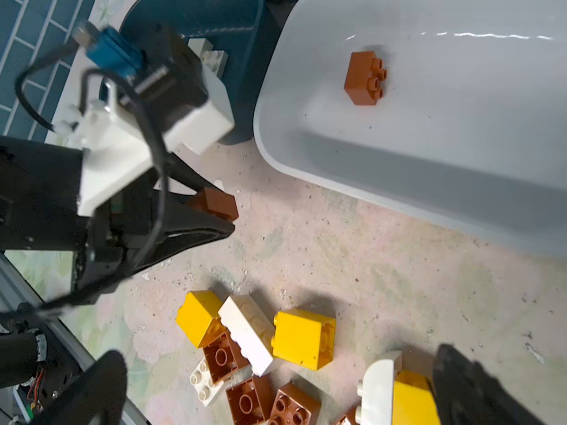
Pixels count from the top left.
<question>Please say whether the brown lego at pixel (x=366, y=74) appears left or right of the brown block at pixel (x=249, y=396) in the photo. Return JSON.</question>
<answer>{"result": "right"}</answer>
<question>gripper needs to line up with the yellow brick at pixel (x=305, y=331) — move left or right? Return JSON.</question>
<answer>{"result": "right"}</answer>
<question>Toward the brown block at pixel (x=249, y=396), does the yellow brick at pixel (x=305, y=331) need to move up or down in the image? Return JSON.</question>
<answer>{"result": "down"}</answer>
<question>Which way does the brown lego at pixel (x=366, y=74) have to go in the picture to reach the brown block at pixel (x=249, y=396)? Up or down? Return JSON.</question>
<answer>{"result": "down"}</answer>
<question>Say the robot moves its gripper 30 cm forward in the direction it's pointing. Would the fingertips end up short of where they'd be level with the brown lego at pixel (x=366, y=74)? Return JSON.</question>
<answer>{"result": false}</answer>
